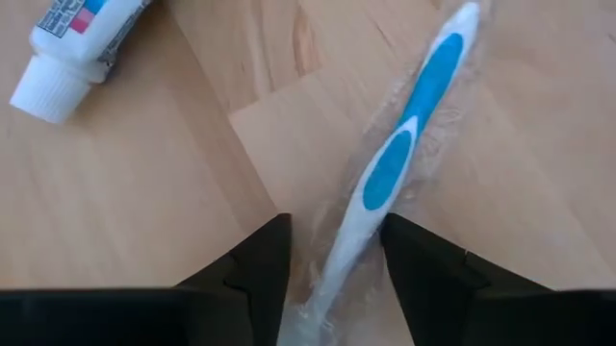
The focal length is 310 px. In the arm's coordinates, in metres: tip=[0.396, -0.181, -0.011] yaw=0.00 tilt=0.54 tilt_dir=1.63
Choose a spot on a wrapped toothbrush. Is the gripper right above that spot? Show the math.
Wrapped toothbrush: at (390, 167)
Where the gripper would land: (339, 230)
Gap right in the image: about 0.016 m
Gap up in the image: about 0.018 m
Image right, in the arm's axes = (cos(yaw), sin(yaw)) = (cos(0.00), sin(0.00)) = (1.000, 0.000)
Image up, in the arm's axes = (-sin(yaw), cos(yaw)) = (0.000, 1.000)
Move = gap right * image right + gap up * image up = 0.016 * (1.000, 0.000) + 0.018 * (0.000, 1.000) = (0.016, 0.018) m
Goal = tip + move = (0.396, -0.181) + (0.016, 0.018) = (0.412, -0.163) m
Distance to move = sqrt(0.016^2 + 0.018^2) = 0.024 m
Lined up (within 0.02 m)? 0.024 >= 0.02, so no
